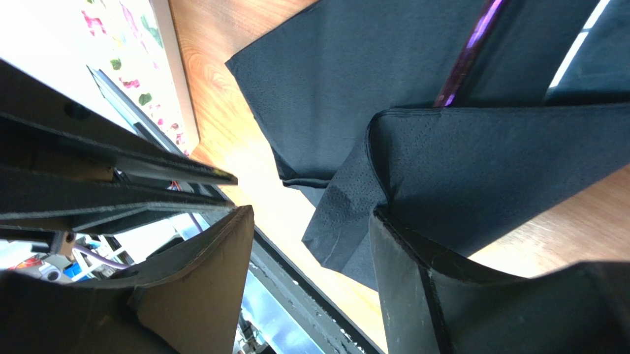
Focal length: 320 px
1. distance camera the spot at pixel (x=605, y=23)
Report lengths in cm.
7.1
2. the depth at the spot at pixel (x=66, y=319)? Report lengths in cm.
4.3
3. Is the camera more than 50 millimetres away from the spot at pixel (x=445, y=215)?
Yep
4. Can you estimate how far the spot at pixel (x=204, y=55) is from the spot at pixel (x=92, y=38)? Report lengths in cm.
29.1
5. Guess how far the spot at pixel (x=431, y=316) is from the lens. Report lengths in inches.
2.7
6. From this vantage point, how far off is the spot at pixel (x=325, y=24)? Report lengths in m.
0.130
